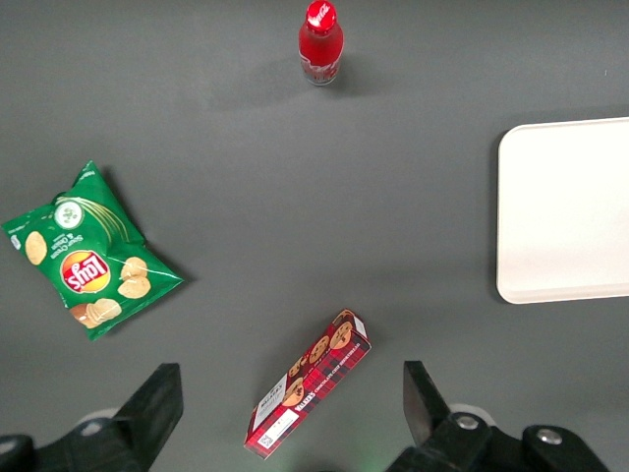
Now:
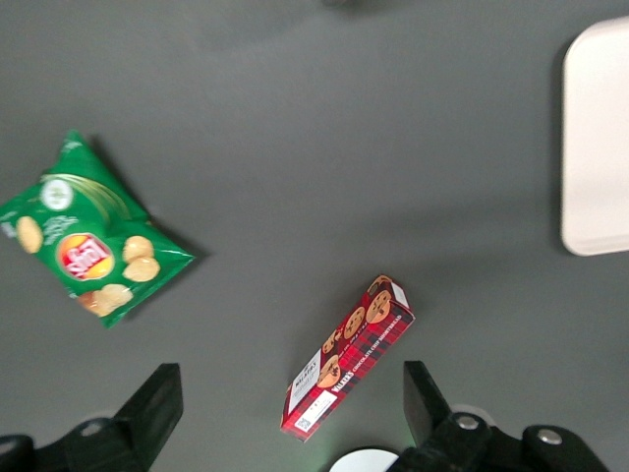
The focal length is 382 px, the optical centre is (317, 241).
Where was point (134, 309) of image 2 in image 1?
[120, 323]
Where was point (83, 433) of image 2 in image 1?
on the gripper
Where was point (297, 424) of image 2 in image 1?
[260, 441]
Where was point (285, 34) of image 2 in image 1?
[281, 103]
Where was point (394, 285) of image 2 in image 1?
[356, 318]
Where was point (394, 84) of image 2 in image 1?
[367, 151]
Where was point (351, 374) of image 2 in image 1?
[313, 394]
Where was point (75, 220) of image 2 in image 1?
[80, 239]
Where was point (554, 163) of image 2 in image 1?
[492, 226]
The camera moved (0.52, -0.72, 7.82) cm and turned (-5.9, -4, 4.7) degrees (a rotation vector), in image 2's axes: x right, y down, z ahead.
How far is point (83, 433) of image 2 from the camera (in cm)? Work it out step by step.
In image 1: it moves with the camera, so can't triangulate
Estimated depth ≈ 10.2 cm
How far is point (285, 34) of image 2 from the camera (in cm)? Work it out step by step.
In image 1: (281, 103)
Lens distortion: small
Corrected for the turn = (281, 103) rotated by (5.9, 4, -4.7) degrees = (294, 60)
Parallax in y = 60 - 34 = 26 px
Pixels from centre = 60 - 241 = -181 px
Depth = (focal length × move down - pixels from centre × move ahead) / parallax = (382 × (-0.72) - (-181) × 7.82) / 26 = (-275.04 - (-1415.42)) / 26 = 1140.38 / 26 = 43.9 cm
